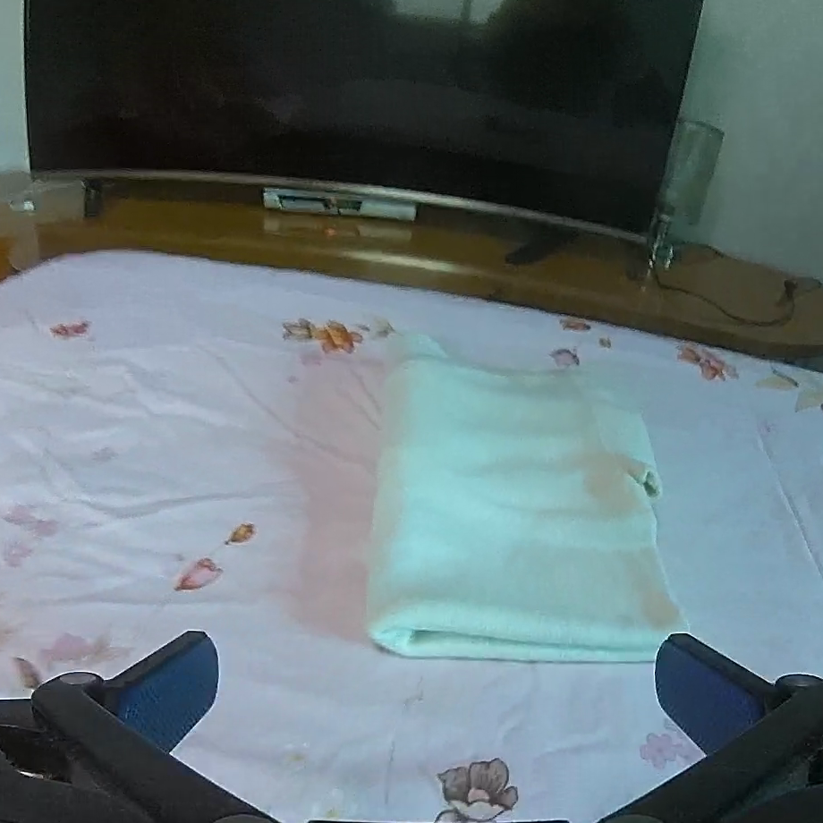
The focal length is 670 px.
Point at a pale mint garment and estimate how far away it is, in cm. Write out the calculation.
Pixel: (516, 522)
Edges: (375, 495), (653, 511)
Size in the image = √((653 - 375)² + (511 - 495)²) = 278 px
Actual size ≈ 17.5 cm
Distance from the camera = focal length × actual size / size in the image = 670 × 17.5 / 278 = 42.2 cm
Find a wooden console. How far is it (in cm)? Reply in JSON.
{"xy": [440, 254], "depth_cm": 103.7}
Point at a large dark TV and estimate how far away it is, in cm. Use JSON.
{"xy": [369, 39], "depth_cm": 90.0}
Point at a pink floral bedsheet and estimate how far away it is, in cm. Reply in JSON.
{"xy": [82, 487], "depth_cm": 40.2}
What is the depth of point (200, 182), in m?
1.10
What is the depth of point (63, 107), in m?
0.98
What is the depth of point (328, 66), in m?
0.93
